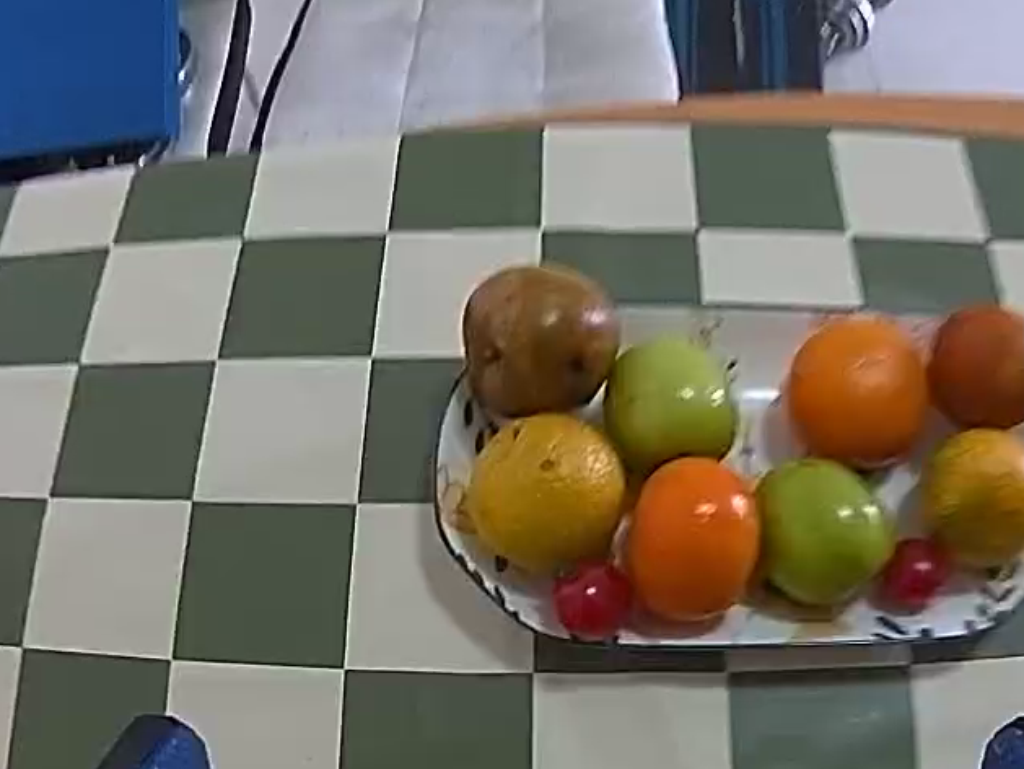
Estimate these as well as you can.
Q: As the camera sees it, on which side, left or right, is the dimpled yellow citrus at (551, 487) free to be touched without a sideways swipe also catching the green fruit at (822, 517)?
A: left
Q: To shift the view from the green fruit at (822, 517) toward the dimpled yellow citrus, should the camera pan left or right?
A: left
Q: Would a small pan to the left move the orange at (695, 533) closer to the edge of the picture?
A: yes
